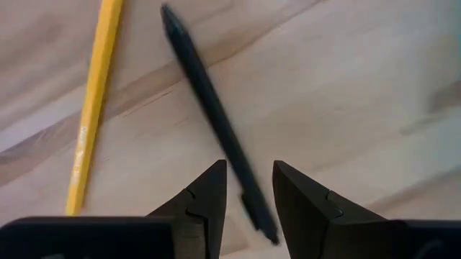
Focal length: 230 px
remaining stroke from the gripper tips to the yellow pencil seen at 91,114 (millimetres): 9
fingers-to-black pen seen at 215,129 vertical offset, gripper frame (millimetres): up: 16
gripper line-up move for the yellow pencil seen at 91,114 (millimetres): left: 77 / up: 25
the black pen seen at 215,129 horizontal side vs hand: left
